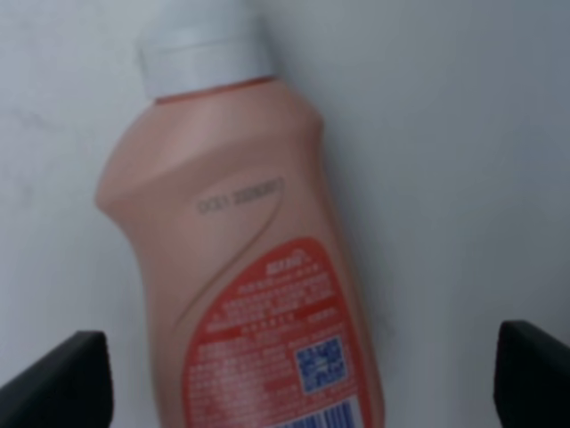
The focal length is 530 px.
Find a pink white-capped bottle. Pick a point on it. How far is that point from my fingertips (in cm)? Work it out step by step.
Where the fingertips would meet: at (304, 355), depth ≈ 12.0 cm
Pink white-capped bottle: at (241, 268), depth ≈ 11.2 cm
Ahead = object depth − fingertip depth = 11.2 − 12.0 = -0.8 cm
Right of the fingertips ≈ -1.3 cm
Down from the fingertips ≈ -2.0 cm
Distance = √(ahead² + right² + down²) = √((-0.8)² + (-1.3)² + (-2.0)²) = 2.5 cm
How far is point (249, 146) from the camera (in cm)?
10.9
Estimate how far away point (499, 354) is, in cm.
11.7
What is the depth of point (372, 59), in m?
0.13
